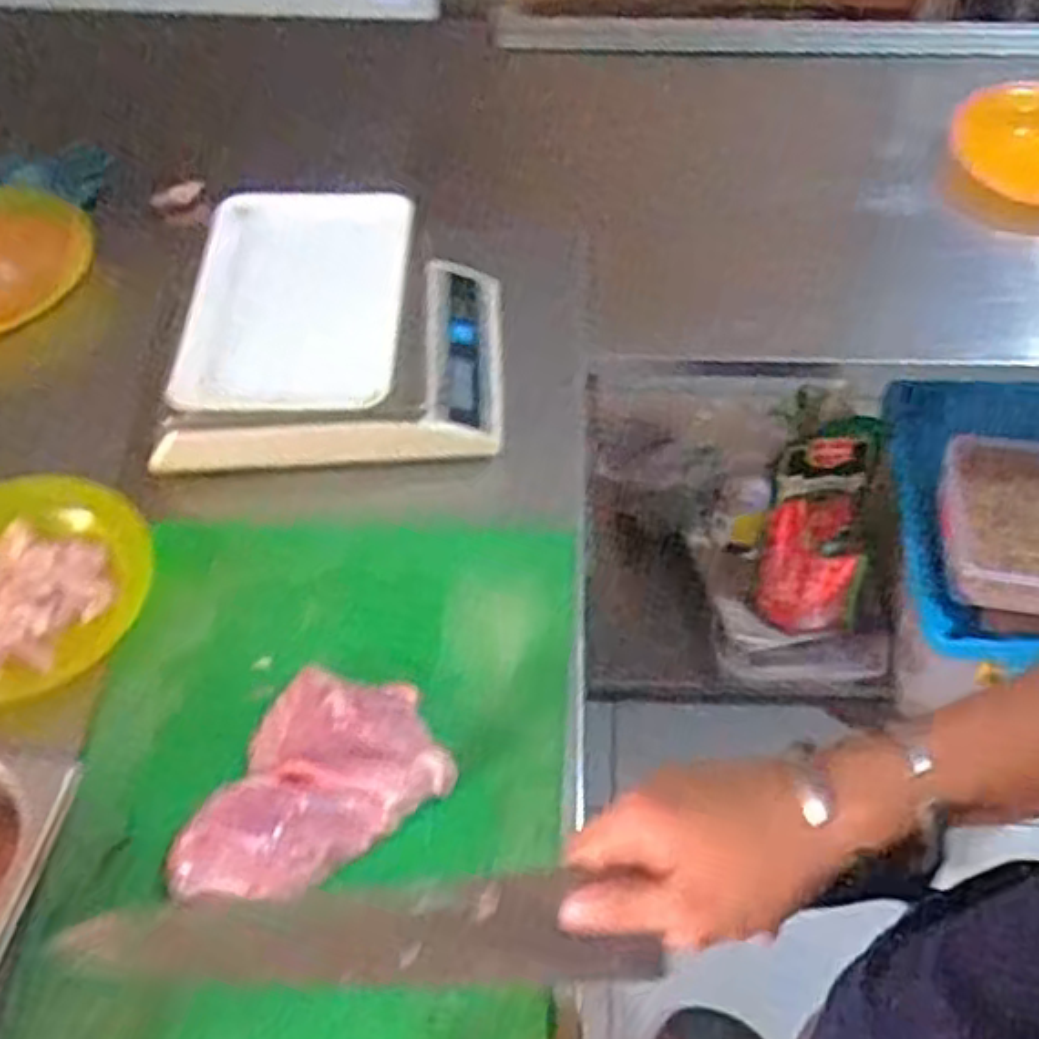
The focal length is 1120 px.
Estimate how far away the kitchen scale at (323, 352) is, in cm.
85.0
